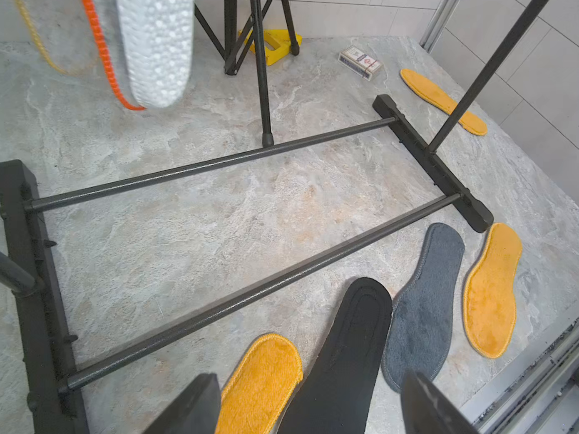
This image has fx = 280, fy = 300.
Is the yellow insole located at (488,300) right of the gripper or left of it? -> right
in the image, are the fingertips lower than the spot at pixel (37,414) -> no
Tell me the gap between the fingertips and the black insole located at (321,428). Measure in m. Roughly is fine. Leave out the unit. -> 0.22
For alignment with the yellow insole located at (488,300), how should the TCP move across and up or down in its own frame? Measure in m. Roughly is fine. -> 0.25 right / 0.18 down
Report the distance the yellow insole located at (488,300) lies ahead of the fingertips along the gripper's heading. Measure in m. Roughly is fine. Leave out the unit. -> 0.24
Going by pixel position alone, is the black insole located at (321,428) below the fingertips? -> yes
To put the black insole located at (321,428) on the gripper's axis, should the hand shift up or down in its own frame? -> down
